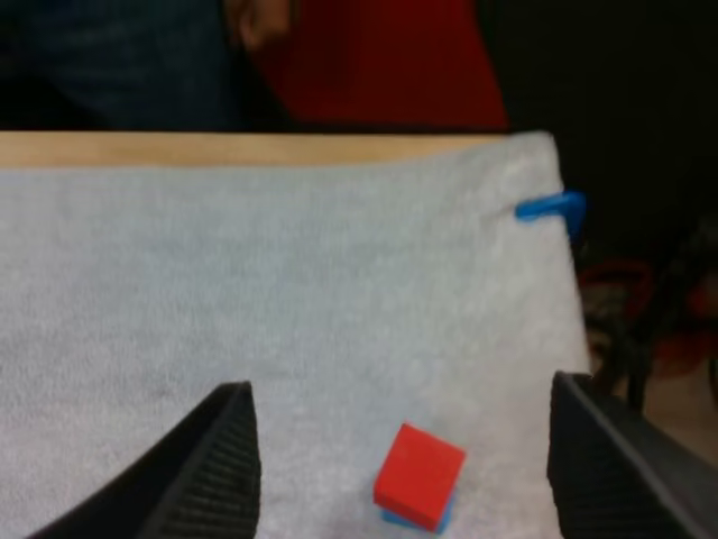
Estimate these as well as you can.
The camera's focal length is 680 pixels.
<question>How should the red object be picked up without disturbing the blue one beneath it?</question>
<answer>Grip it gently on two opposite sides and lift it straight up.</answer>
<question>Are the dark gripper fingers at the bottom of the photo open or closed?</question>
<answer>Open, with a gap between them</answer>
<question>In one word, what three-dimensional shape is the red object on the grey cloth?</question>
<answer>Cube</answer>
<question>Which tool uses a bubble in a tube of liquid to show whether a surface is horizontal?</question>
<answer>A spirit level</answer>
<question>Is the red cube at (x=419, y=474) or is the spot at (x=231, y=203) the farther one from the camera?</question>
<answer>Of the two, the red cube at (x=419, y=474) and the spot at (x=231, y=203), the farther is the spot at (x=231, y=203).</answer>
